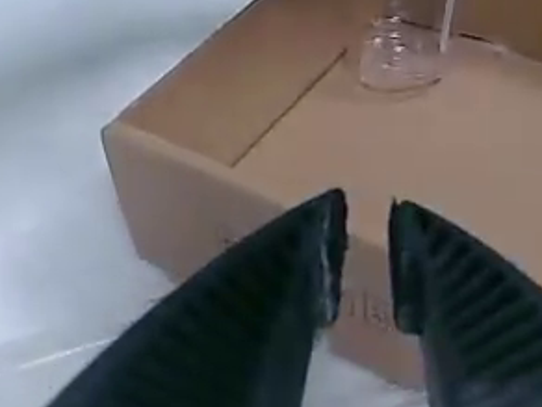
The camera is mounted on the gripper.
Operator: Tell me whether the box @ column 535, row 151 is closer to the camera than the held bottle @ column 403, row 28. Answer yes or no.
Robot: yes
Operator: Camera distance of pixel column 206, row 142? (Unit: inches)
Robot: approximately 10.8 inches
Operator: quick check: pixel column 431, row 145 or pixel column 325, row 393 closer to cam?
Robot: pixel column 325, row 393
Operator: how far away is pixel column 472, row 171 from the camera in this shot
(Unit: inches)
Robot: approximately 10.9 inches
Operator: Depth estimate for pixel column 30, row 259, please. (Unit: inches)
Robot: approximately 10.8 inches
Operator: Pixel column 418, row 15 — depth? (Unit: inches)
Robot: approximately 12.7 inches
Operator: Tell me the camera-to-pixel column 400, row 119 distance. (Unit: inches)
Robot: approximately 11.7 inches
